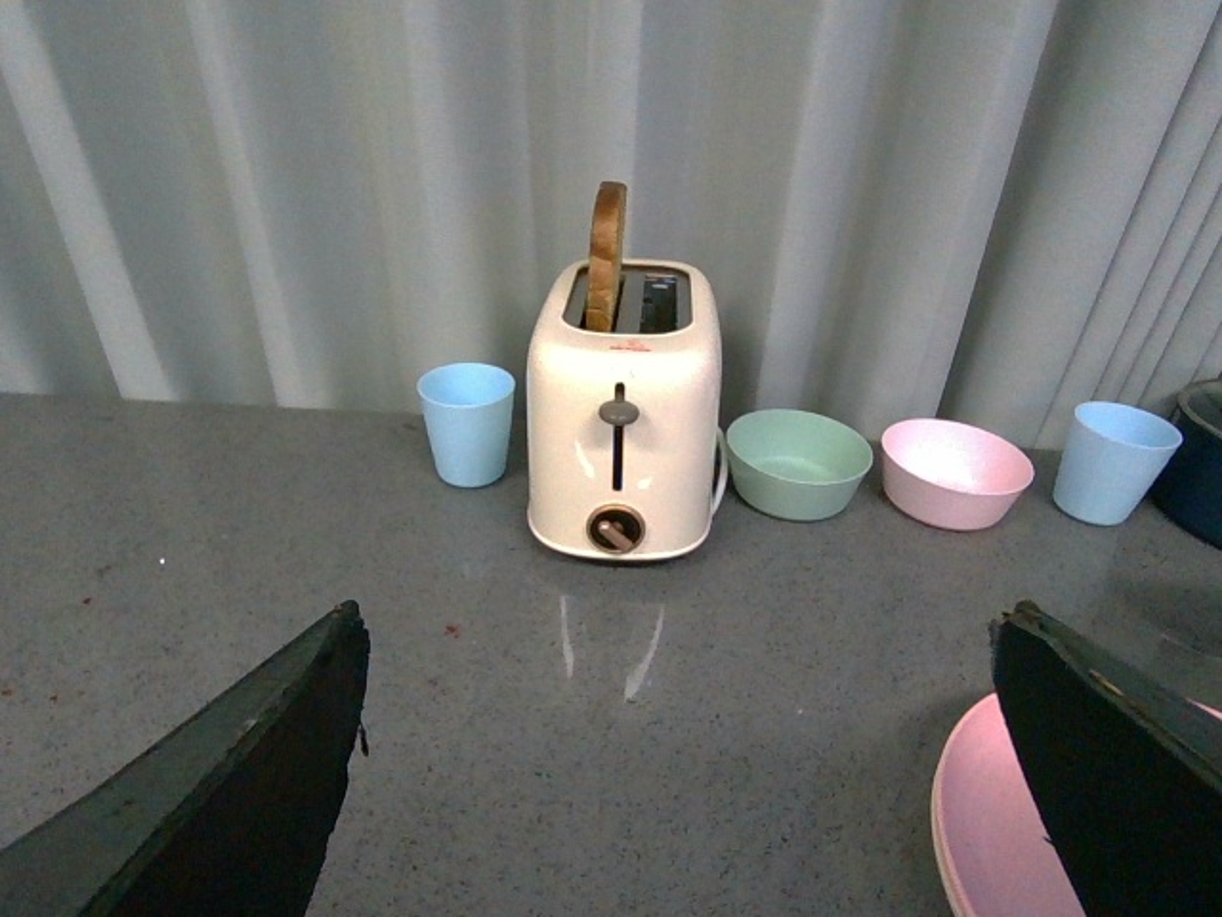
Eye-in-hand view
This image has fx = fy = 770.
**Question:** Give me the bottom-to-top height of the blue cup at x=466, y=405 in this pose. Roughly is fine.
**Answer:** approximately 8 cm

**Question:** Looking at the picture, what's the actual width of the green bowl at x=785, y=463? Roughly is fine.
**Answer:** approximately 11 cm

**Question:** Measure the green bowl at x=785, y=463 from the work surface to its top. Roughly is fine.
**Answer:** approximately 4 cm

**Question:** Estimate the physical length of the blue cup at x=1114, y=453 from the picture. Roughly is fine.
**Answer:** approximately 10 cm

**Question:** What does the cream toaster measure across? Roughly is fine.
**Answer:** approximately 12 cm

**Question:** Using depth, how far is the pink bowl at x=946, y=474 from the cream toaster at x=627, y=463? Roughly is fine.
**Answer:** approximately 33 cm

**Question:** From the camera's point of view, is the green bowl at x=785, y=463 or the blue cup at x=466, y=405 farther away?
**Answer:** the green bowl

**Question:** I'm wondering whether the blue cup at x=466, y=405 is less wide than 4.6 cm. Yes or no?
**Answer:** no

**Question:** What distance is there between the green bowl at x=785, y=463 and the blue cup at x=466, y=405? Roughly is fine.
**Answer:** approximately 28 cm

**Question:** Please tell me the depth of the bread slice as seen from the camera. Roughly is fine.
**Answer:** approximately 49 cm

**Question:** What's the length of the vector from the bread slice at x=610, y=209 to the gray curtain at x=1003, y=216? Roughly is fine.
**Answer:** approximately 36 cm

